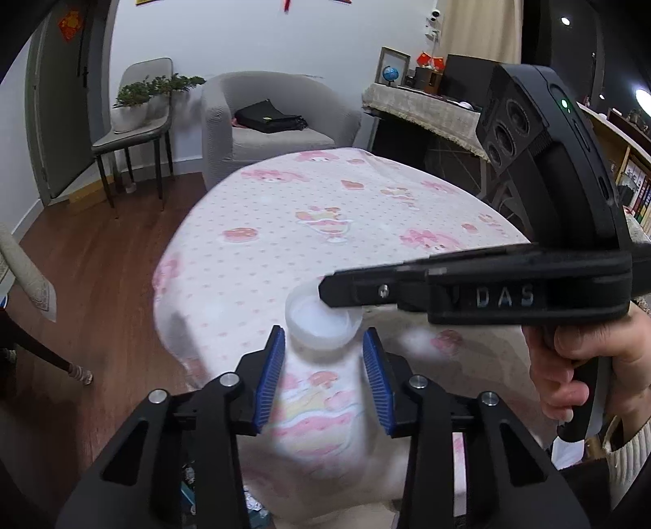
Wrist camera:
From where this photo was taken, how far away is the spot at (264, 389) in m?
0.079

From where this photo was taken, how far away is the spot at (450, 373) in m?
0.138

From where this photo was taken, how far away is the spot at (344, 188) in m?
0.303

From where this photo was taken, how far away is the spot at (295, 372) in m?
0.127

From where this photo was taken, how far away is the spot at (317, 248) in m?
0.207

